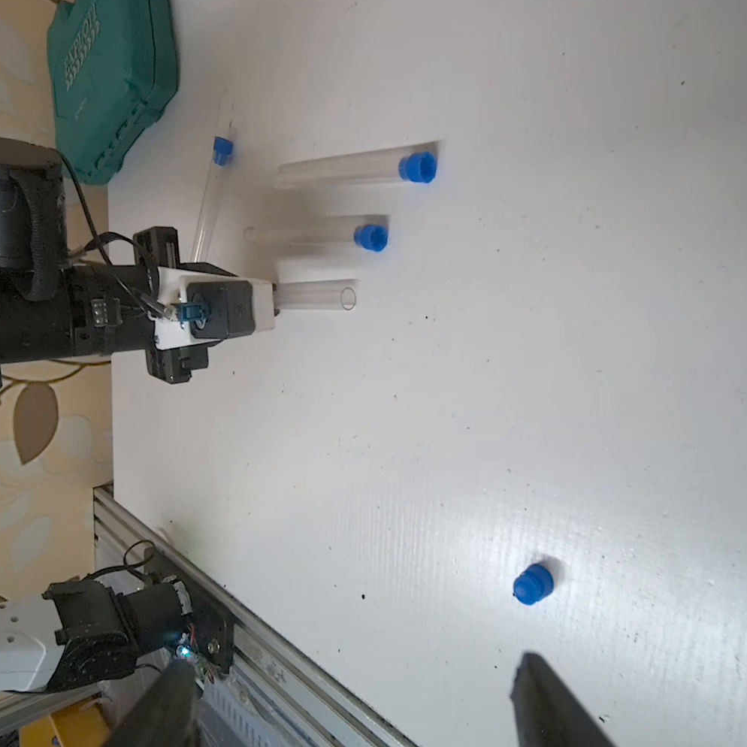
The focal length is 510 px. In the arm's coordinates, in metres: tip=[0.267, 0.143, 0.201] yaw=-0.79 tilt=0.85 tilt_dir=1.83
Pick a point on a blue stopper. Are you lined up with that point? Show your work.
Blue stopper: pixel (534, 584)
Where the gripper would land if lowered straight down: (644, 495)
Error right in the image ≈ -0.045 m
Error up in the image ≈ -0.051 m
Image right, in the arm's axes = (cos(yaw), sin(yaw)) = (cos(-0.79), sin(-0.79)) = (0.704, -0.710)
Image up, in the arm's axes = (-sin(yaw), cos(yaw)) = (0.710, 0.704)
Move = error right × image right + error up × image up = -0.045 × (0.704, -0.710) + (-0.051) × (0.710, 0.704) = (-0.068, -0.004) m
Target = tip + move = (0.267, 0.143) + (-0.068, -0.004) = (0.199, 0.139) m
Distance to move = √((-0.068)² + (-0.004)²) = 0.068 m
Lined up (within 0.02 m)? 0.068 ≥ 0.02, so no
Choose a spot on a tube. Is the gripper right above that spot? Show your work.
Tube: pixel (403, 164)
Where the gripper would land if lowered straight down: (644, 495)
Error right in the image ≈ -0.130 m
Error up in the image ≈ 0.166 m
Image right, in the arm's axes = (cos(yaw), sin(yaw)) = (cos(-0.79), sin(-0.79)) = (0.704, -0.710)
Image up, in the arm's axes = (-sin(yaw), cos(yaw)) = (0.710, 0.704)
Move = error right × image right + error up × image up = -0.130 × (0.704, -0.710) + 0.166 × (0.710, 0.704) = (0.026, 0.209) m
Target = tip + move = (0.267, 0.143) + (0.026, 0.209) = (0.293, 0.352) m
Distance to move = √(0.026² + 0.209²) = 0.211 m
Lined up (within 0.02 m)? 0.211 ≥ 0.02, so no
